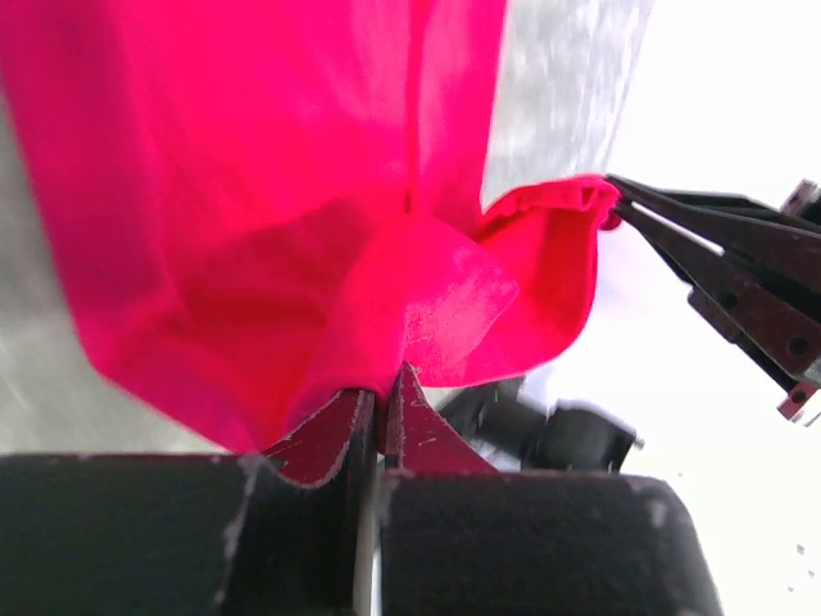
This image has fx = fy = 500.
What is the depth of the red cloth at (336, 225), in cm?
19.4
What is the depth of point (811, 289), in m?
0.186
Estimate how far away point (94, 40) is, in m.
0.137
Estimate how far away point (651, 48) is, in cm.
57.5
